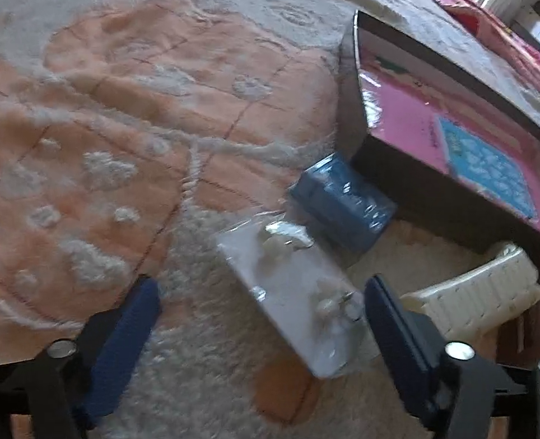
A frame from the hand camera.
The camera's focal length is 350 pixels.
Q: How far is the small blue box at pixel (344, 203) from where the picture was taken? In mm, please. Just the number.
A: 140
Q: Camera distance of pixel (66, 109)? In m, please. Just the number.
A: 0.143
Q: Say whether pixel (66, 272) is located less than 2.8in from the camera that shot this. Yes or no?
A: no
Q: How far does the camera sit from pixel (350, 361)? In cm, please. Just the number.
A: 10.7
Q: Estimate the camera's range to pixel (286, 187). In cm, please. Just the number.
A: 16.4
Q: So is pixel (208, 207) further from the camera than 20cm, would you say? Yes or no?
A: no
